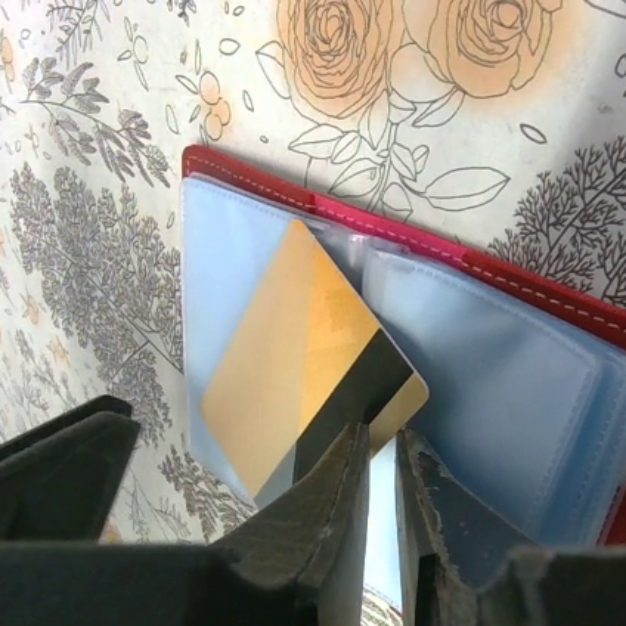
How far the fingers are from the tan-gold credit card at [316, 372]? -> Approximately 1.0 inches
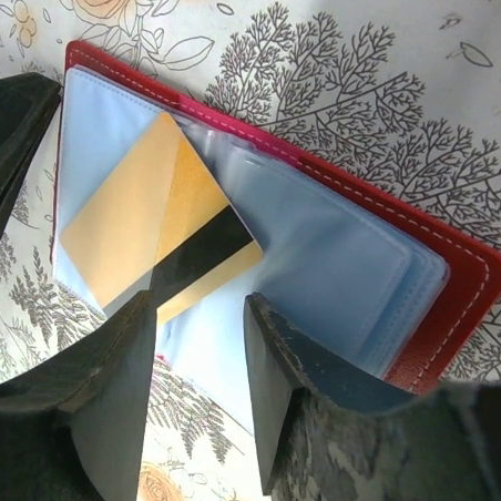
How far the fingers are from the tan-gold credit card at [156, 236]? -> Approximately 1.2 inches
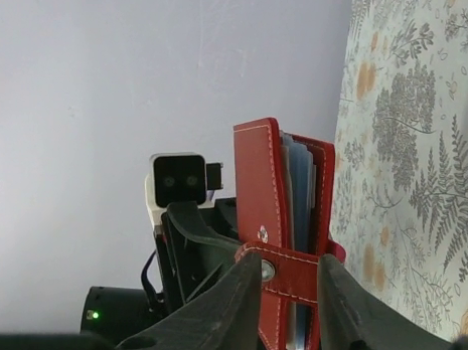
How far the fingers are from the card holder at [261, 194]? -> Approximately 2.1 inches
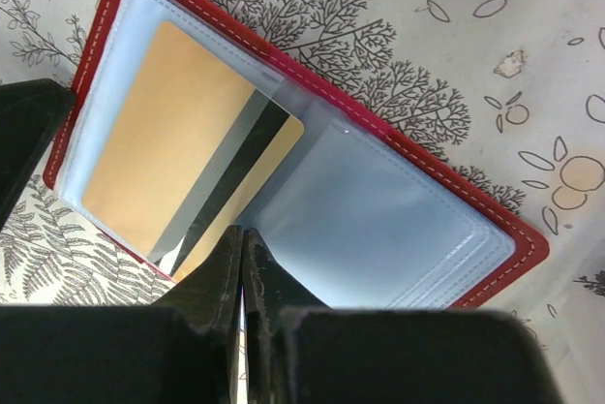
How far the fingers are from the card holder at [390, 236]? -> Approximately 2.0 inches
